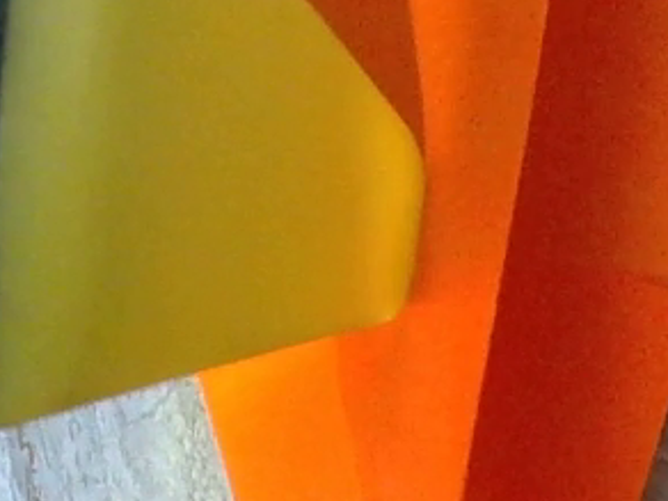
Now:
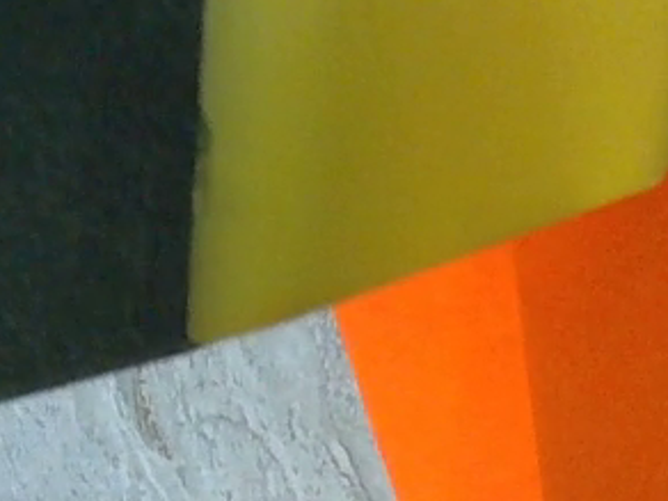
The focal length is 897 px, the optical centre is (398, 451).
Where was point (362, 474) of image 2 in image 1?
out of view
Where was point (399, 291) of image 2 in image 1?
[244, 416]
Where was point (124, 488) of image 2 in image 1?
out of view
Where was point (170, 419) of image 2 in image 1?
out of view
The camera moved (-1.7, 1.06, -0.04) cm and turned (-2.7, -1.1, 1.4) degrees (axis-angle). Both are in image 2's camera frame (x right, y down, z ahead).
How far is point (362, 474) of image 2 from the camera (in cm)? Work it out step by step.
Same point in image 1: out of view, so can't triangulate
Estimated depth ≈ 12.9 cm
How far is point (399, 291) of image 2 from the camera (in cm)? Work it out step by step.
Same point in image 1: (244, 416)
Lens distortion: small
Without the rotation = (244, 416) rotated by (2.7, 1.1, -1.4) degrees = (260, 377)
Shift in x = 260 - 399 = -139 px
Pixels from centre = 260 - 398 = -138 px
Depth = (focal length * move right - pixels from centre * move ahead) / shift = (897 * (-1.7) - (-138) * (-0.04)) / (-139) = (-1524.9 - 5.52) / (-139) = -1530.42 / (-139) = 11.0 cm
